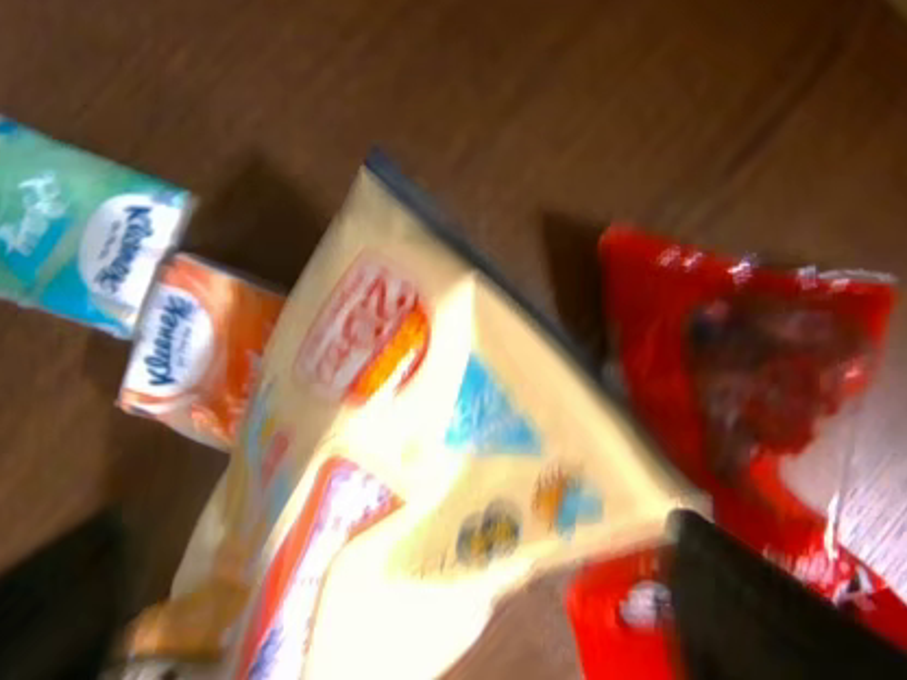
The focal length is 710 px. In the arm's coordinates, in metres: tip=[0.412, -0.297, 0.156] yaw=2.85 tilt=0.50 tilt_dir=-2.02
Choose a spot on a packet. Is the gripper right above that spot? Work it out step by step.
Packet: at (49, 223)
Where the gripper would land: (357, 412)
Offset right in the picture ≈ -0.098 m
Offset up in the picture ≈ 0.062 m
Picture right, in the arm's axes = (cos(yaw), sin(yaw)) = (cos(2.85), sin(2.85)) = (-0.958, 0.287)
Picture up, in the arm's axes = (-sin(yaw), cos(yaw)) = (-0.287, -0.958)
Move = offset right × picture right + offset up × picture up = -0.098 × (-0.958, 0.287) + 0.062 × (-0.287, -0.958) = (0.076, -0.088) m
Target = tip + move = (0.412, -0.297) + (0.076, -0.088) = (0.488, -0.385) m
Distance to move = √(0.076² + (-0.088)²) = 0.116 m
Lined up (within 0.02 m)? 0.116 ≥ 0.02, so no
